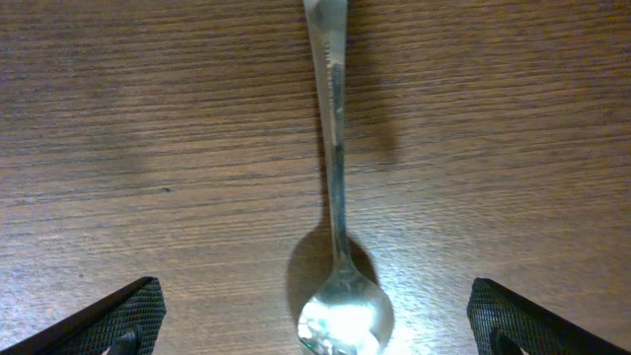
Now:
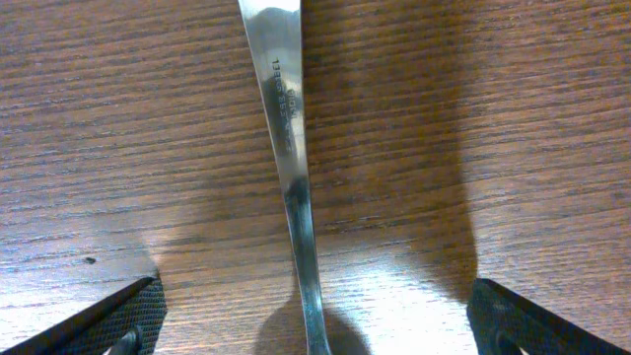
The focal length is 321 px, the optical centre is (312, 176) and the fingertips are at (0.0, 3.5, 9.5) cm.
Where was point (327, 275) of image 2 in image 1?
[348, 206]
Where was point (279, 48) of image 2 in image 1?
[328, 33]
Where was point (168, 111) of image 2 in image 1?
[239, 76]
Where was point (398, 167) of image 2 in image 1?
[405, 125]
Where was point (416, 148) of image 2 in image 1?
[418, 112]
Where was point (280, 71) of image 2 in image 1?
[329, 50]
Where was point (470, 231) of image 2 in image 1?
[453, 176]
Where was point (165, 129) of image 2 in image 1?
[236, 88]
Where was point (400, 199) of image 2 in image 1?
[404, 150]
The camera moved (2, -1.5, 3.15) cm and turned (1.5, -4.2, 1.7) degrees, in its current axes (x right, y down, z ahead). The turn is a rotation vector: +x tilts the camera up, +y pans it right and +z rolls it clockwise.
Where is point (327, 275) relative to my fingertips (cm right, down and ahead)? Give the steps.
Match in image 1: (348, 206)
Lens distortion: small
With the camera's turn undone = (348, 206) rotated by (-1.5, 4.2, -1.7) degrees = (373, 213)
Disparity in y = 213 - 275 = -62 px
Pixels from centre = 213 - 176 = 37 px
Depth = (focal length * move down - pixels from centre * move ahead) / disparity = (321 * (-1.5) - 37 * 3.15) / (-62) = (-481.5 - 116.55) / (-62) = -598.05 / (-62) = 9.6 cm
Right of the camera = (x - centre x) * depth / focal length = (327 - 312) * 9.6 / 321 = 0.4 cm
Down from the camera = (y - centre y) * depth / focal length = (275 - 176) * 9.6 / 321 = 3.0 cm
From the fingertips = (right, down, depth) - fingertips = (0.4, 3.0, 9.6) - (0.0, 3.5, 9.5) = (0.4, -0.5, 0.1) cm
Between the fingers? yes
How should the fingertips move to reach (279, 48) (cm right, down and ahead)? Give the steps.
Match in image 1: (328, 33)
Lens distortion: small
With the camera's turn undone = (328, 33) rotated by (-1.5, 4.2, -1.7) degrees = (347, 41)
Disparity in x = 347 - 279 = 68 px
Pixels from centre = 347 - 312 = 35 px
Depth = (focal length * move right - pixels from centre * move ahead) / disparity = (321 * 2 - 35 * 3.15) / 68 = (642 - 110.25) / 68 = 531.75 / 68 = 7.8 cm
Right of the camera = (x - centre x) * depth / focal length = (279 - 312) * 7.8 / 321 = -0.8 cm
Down from the camera = (y - centre y) * depth / focal length = (48 - 176) * 7.8 / 321 = -3.1 cm
From the fingertips = (right, down, depth) - fingertips = (-0.8, -3.1, 7.8) - (0.0, 3.5, 9.5) = (-0.8, -6.6, -1.7) cm
Between the fingers? no
